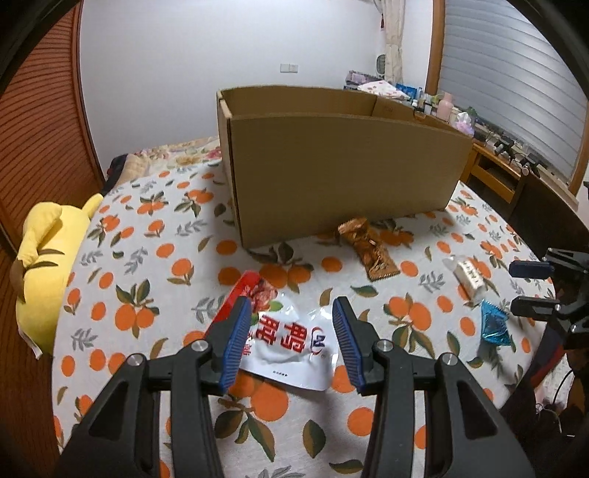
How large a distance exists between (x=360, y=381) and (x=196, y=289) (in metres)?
0.154

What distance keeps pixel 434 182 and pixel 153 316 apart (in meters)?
0.334

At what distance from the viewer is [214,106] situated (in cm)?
163.6

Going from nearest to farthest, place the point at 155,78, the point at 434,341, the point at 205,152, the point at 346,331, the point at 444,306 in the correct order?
the point at 346,331, the point at 434,341, the point at 444,306, the point at 205,152, the point at 155,78

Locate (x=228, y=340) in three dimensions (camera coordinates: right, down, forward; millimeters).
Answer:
(-24, 36, 77)

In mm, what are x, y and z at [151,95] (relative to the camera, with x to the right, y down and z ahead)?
(-1184, -1250, 1306)

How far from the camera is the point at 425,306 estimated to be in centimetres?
17.3

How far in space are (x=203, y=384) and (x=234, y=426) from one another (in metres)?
0.081

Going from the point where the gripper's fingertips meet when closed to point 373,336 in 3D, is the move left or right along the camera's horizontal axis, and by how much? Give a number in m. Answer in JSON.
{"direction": "right", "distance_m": 0.032}

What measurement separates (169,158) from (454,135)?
1.198m

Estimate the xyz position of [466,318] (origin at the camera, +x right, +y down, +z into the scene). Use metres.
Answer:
(0.166, 0.071, 0.161)

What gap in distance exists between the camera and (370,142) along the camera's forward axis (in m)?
0.167

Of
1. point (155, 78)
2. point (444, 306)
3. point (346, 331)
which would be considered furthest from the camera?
point (155, 78)

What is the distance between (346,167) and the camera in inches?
7.06

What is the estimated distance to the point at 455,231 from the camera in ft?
0.834

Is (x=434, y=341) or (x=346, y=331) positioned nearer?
(x=346, y=331)

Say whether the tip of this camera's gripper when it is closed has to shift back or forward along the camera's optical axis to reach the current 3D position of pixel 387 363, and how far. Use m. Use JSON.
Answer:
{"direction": "back", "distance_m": 0.065}

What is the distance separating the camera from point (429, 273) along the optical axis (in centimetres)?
20.1

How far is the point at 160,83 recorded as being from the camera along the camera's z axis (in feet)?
4.153

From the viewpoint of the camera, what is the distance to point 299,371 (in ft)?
0.423

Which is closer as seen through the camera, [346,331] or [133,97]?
[346,331]

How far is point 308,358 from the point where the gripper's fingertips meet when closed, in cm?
4.0

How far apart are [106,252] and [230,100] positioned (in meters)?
0.280

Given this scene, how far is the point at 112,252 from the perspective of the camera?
0.646 feet

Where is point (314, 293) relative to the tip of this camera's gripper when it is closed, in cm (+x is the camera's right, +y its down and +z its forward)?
(1.7, 0.6, 5.0)

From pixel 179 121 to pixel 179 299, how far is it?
2.026m

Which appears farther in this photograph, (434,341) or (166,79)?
(166,79)
